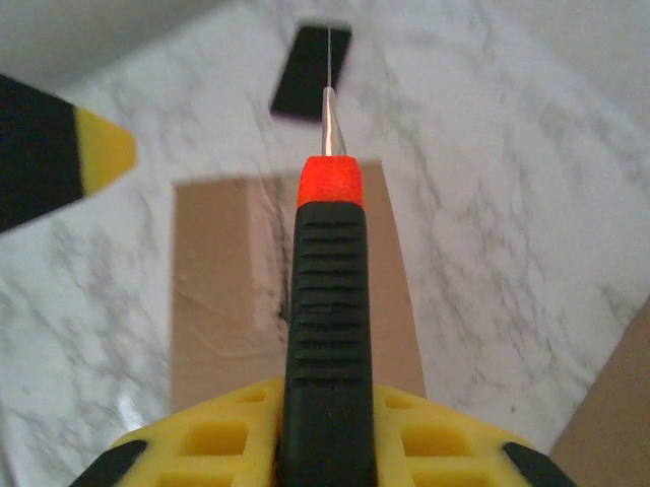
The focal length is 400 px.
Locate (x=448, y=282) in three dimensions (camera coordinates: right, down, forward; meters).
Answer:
(0.121, 0.035, 0.390)

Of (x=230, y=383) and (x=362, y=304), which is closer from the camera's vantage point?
(x=362, y=304)

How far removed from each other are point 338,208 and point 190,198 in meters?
0.197

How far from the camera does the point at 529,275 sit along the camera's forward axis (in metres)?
0.387

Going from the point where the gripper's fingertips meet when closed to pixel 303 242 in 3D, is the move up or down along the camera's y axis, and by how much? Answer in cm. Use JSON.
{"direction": "up", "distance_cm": 3.7}

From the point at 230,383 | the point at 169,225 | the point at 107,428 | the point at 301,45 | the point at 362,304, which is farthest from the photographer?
the point at 301,45

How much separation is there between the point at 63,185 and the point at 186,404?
4.85 inches

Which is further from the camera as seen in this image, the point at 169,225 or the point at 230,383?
the point at 169,225

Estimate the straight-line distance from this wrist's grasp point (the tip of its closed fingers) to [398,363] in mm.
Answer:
127

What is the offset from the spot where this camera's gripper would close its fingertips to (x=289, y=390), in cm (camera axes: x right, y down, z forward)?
(-0.6, -1.3, -2.9)

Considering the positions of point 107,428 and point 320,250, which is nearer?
point 320,250

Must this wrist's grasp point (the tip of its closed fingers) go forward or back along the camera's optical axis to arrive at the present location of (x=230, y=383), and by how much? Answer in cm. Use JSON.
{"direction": "forward", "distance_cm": 11.7}

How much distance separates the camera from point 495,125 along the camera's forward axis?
447 millimetres

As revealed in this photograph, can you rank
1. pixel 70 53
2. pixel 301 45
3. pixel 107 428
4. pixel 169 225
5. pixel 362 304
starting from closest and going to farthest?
pixel 362 304 → pixel 107 428 → pixel 169 225 → pixel 301 45 → pixel 70 53

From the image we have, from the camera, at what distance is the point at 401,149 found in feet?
1.457

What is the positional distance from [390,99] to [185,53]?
0.272m

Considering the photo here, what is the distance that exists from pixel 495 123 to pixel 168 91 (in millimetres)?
392

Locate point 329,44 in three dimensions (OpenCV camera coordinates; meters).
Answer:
(0.006, -0.250, 0.490)

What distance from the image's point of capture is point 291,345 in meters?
0.067

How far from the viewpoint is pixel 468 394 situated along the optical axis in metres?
0.354

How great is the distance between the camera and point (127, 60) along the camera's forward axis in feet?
1.688

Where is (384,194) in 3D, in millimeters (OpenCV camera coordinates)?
(37, -32, 245)

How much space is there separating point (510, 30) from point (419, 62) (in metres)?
0.123

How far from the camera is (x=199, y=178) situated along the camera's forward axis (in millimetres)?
447

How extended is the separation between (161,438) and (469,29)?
1.861ft

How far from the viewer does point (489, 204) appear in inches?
16.35

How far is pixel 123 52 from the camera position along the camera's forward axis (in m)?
0.531
